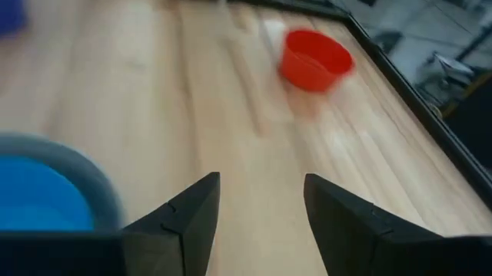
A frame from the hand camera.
Question: How far off are the gripper fingertips from the blue bowl near (43,204)? Measure in cm. Just the number.
Answer: 15.6

Question: How far ahead of the fingertips is the red bowl near (310,47), measured along the gripper's pointing direction? Measure in cm. Just the number.
Answer: 35.0

Question: how much to move the arm left or right and up or down so it lines up with the red bowl near (310,47)
Measure in cm.
Answer: 10.0 to the right; 5.5 up

